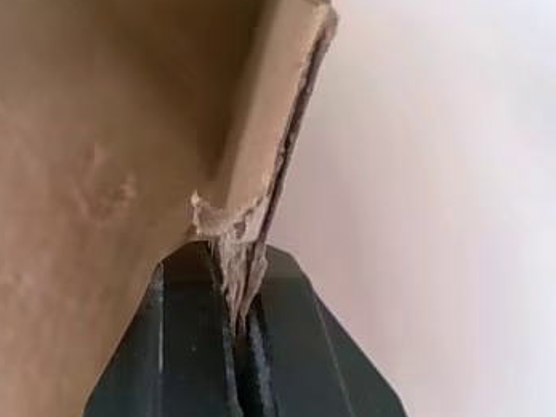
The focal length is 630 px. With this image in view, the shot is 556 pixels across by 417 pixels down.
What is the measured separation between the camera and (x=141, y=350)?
0.214 ft

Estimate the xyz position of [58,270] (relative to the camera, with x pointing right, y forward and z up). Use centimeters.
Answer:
(-3.7, 10.3, -1.0)

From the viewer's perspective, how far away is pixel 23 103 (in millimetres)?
88

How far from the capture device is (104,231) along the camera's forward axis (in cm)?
10.4

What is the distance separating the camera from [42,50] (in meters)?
0.09

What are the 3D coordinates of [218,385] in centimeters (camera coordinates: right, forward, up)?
(-0.6, 6.2, -1.7)

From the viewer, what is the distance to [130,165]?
10.1cm

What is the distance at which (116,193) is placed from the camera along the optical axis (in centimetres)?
10.2

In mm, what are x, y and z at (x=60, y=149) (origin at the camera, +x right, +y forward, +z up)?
(-34, 94, 9)

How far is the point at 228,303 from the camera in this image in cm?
7.5

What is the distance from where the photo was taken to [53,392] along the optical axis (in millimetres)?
114

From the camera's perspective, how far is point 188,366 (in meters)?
0.06

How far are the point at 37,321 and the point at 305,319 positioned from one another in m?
0.06
